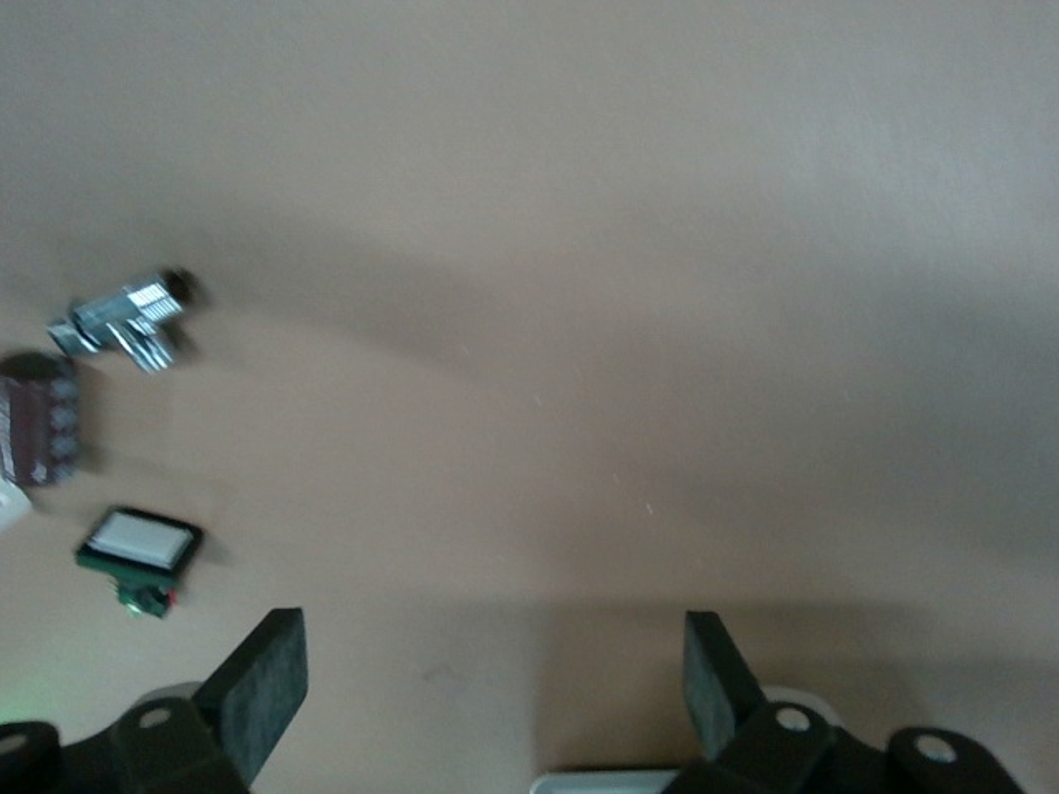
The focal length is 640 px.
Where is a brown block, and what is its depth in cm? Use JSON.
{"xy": [40, 417], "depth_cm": 29.3}
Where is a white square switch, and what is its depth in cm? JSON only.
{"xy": [139, 546], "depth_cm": 32.7}
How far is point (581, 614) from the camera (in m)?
0.371
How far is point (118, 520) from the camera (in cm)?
33.4
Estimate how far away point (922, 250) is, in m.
0.273
